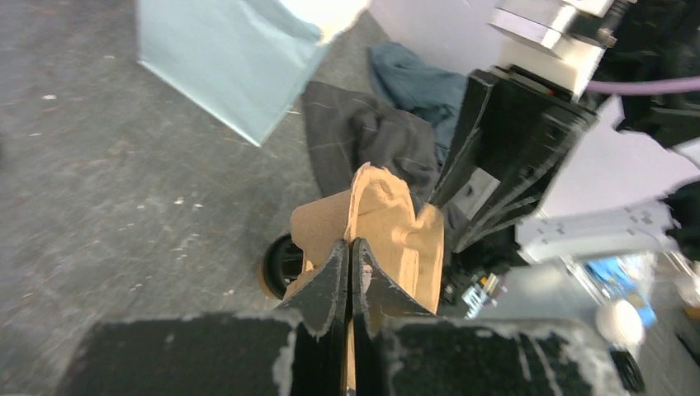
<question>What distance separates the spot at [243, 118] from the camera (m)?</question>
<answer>0.532 metres.</answer>
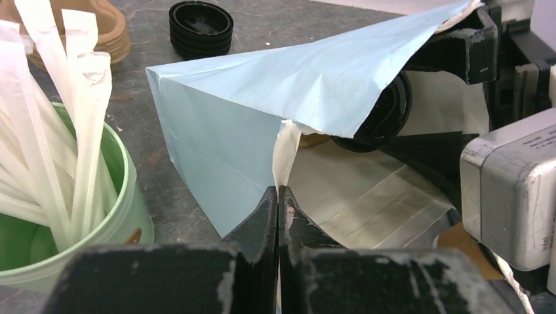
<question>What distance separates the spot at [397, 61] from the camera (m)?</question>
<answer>0.123 metres.</answer>
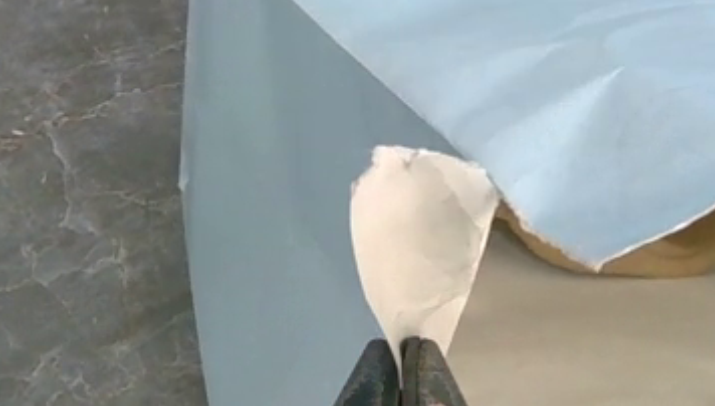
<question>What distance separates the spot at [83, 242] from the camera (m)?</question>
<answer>0.350 metres.</answer>
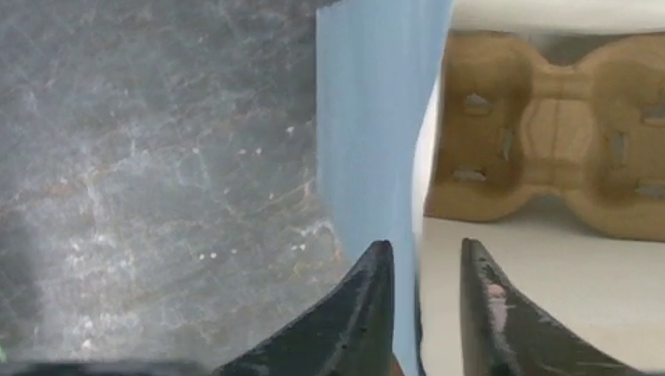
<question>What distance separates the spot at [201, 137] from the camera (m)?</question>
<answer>0.421 metres.</answer>
